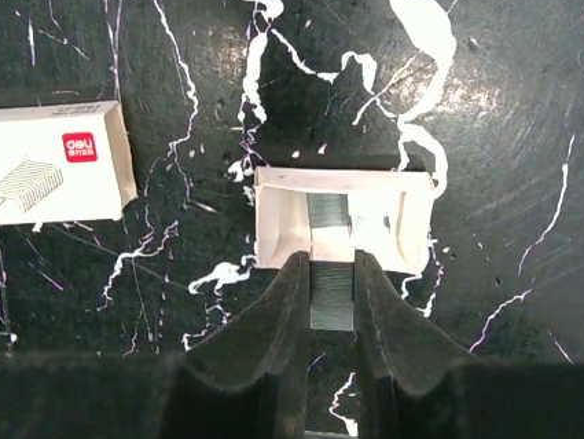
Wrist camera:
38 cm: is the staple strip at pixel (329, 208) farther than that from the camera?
no
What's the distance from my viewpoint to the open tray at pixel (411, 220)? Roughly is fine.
About 17 cm from the camera.
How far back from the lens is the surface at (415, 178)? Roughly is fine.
I'd estimate 17 cm.
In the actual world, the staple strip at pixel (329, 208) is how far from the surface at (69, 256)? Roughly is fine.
My estimate is 9 cm.
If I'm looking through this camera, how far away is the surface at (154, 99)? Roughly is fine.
Depth: 16 cm.
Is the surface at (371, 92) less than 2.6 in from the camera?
no
